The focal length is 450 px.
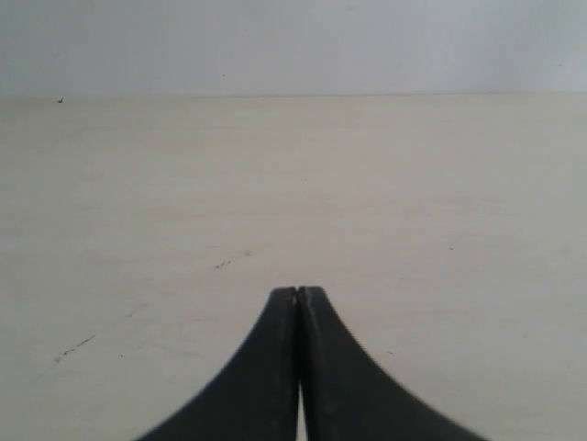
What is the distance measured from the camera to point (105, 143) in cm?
54.9

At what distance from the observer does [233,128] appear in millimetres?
591

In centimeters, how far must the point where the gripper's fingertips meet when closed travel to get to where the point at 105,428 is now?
21.2

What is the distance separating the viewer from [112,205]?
0.45 meters

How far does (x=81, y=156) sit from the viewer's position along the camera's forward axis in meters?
0.52

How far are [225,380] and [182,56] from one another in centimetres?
62.0

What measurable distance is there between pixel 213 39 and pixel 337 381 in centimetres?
61.3

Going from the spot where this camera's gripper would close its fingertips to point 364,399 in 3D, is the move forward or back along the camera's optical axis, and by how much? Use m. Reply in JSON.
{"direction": "back", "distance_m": 0.052}

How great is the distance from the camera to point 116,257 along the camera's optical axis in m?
0.39

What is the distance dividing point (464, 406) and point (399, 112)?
1.426 ft

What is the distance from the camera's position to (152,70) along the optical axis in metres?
0.64

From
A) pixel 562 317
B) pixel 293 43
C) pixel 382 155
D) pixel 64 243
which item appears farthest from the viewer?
pixel 293 43

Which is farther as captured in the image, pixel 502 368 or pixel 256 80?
pixel 256 80

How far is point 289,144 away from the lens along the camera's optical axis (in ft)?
1.82

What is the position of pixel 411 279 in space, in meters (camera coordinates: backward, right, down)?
(-0.369, 0.097, 0.065)

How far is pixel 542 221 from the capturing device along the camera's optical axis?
43.5cm

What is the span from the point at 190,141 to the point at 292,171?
14.3 cm

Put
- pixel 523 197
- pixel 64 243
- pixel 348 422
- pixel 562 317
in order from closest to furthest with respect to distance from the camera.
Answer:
pixel 348 422
pixel 562 317
pixel 64 243
pixel 523 197

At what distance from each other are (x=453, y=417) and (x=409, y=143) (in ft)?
1.15

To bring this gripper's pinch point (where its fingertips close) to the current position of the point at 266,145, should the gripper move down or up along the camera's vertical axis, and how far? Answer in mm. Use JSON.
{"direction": "up", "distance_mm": 99}

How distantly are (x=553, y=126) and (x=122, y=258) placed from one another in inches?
21.95

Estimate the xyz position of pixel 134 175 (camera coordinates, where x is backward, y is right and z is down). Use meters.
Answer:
(-0.493, -0.171, -0.026)

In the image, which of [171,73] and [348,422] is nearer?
[348,422]

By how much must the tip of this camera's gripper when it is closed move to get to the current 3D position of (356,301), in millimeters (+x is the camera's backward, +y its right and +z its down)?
(-230, 48, 47)

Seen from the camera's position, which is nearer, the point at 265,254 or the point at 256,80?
the point at 265,254

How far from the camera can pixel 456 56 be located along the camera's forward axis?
0.67 metres

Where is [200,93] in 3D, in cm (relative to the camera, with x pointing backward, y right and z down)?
(-66.6, -13.5, -15.7)
